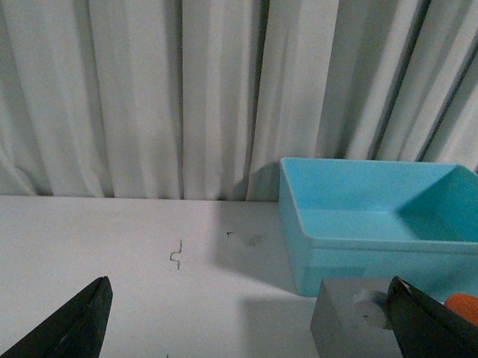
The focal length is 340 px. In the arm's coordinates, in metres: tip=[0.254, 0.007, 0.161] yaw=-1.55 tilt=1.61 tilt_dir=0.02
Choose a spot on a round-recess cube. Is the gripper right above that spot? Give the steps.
Round-recess cube: pixel (357, 349)
Where the gripper would land: below the image
Error right in the image ≈ 0.121 m
Error up in the image ≈ 0.116 m
Image right, in the arm's axes = (cos(yaw), sin(yaw)) = (cos(-1.55), sin(-1.55)) = (0.021, -1.000)
Image up, in the arm's axes = (-sin(yaw), cos(yaw)) = (1.000, 0.021)
Move = error right × image right + error up × image up = 0.121 × (0.021, -1.000) + 0.116 × (1.000, 0.021) = (0.119, -0.119) m
Goal = tip + move = (0.254, 0.007) + (0.119, -0.119) = (0.373, -0.112) m
Distance to move = √(0.119² + (-0.119)²) = 0.168 m
Lined up (within 0.02 m)? 0.168 ≥ 0.02, so no
